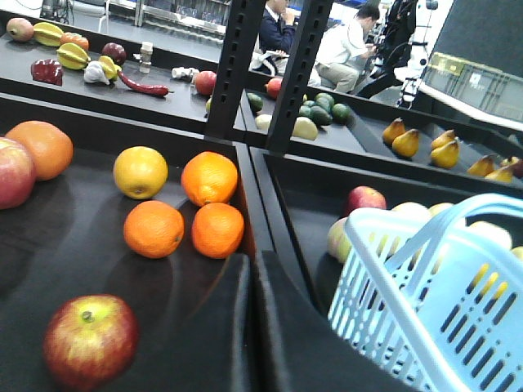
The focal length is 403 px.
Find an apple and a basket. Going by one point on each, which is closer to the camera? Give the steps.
Apple: pixel (91, 338), depth ≈ 31.4 cm
Basket: pixel (384, 246), depth ≈ 49.3 cm
Depths: 31.4 < 49.3
Answer: apple
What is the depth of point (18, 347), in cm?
37.0
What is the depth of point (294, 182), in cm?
84.0
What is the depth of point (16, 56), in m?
1.186
